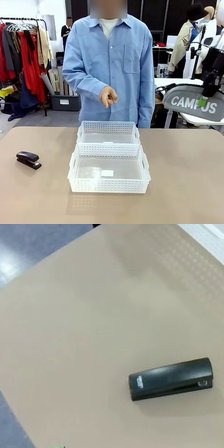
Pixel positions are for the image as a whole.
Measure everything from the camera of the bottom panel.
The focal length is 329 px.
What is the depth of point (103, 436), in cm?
45.1
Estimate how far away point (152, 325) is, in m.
0.514
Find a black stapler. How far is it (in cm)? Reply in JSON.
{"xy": [171, 378], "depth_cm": 43.4}
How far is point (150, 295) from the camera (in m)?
0.534
